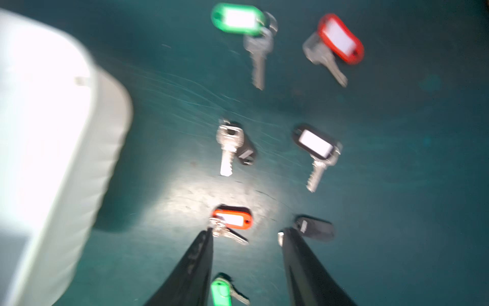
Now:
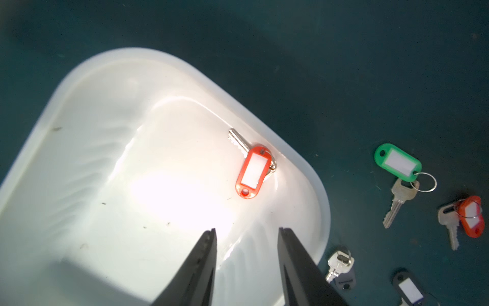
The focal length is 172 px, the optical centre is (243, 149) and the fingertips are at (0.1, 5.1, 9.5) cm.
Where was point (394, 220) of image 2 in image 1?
[265, 78]
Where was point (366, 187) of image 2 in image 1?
[222, 56]
